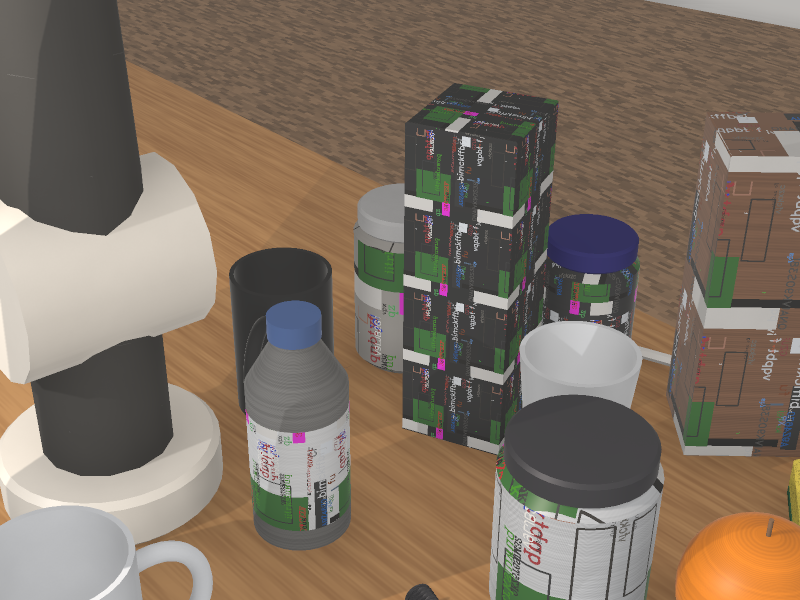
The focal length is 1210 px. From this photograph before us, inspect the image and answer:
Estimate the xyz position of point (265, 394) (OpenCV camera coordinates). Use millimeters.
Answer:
(-73, 51, 655)

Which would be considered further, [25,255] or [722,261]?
[722,261]

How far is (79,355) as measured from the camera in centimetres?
64.9

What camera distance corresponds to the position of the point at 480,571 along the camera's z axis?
688mm

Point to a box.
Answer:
(473,258)

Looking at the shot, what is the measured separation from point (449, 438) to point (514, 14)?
337.8 centimetres

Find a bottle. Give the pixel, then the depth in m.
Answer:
(298, 433), 0.658 m

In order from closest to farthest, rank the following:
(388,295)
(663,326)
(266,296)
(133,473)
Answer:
(133,473)
(266,296)
(388,295)
(663,326)

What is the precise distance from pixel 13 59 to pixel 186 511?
280mm

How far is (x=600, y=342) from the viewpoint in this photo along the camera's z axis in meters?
0.722

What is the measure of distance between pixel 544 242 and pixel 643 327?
18.6 cm

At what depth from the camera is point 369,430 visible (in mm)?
802

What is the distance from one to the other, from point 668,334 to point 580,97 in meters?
2.521

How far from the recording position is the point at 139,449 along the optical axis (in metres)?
0.705

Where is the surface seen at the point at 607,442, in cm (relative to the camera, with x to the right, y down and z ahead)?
(10.5, 7.2, 60.9)

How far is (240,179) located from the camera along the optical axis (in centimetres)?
113.9

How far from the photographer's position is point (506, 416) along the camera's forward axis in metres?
0.775

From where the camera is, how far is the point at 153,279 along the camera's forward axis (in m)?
0.649

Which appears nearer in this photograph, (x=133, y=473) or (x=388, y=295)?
(x=133, y=473)
